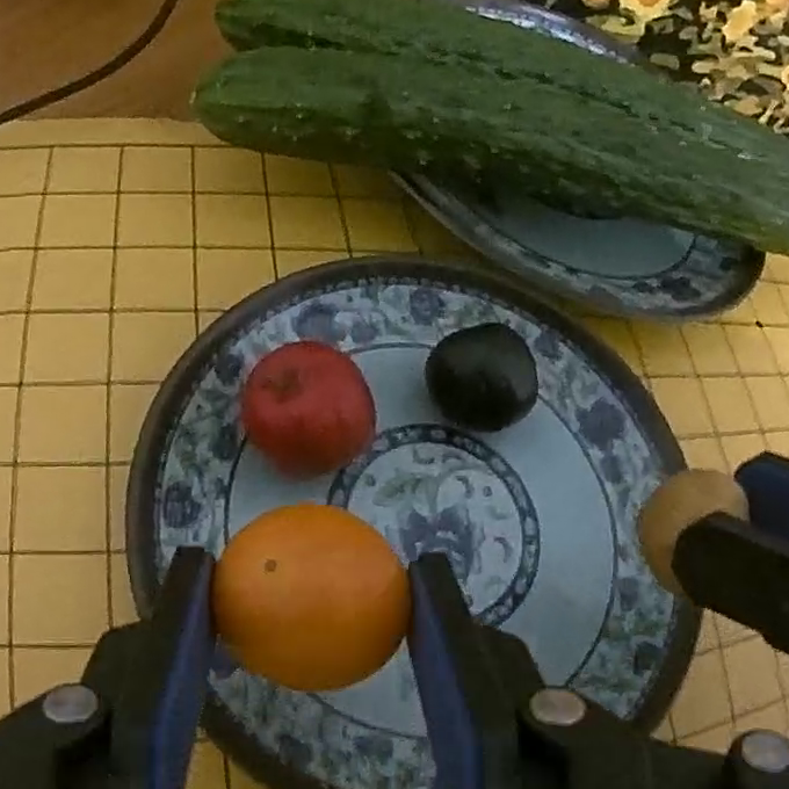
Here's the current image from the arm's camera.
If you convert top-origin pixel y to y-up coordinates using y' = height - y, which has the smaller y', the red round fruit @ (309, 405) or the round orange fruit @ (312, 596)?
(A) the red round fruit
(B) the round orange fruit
B
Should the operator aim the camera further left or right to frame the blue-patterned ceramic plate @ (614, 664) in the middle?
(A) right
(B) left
A
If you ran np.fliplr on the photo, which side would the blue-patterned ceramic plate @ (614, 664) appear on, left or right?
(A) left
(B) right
A
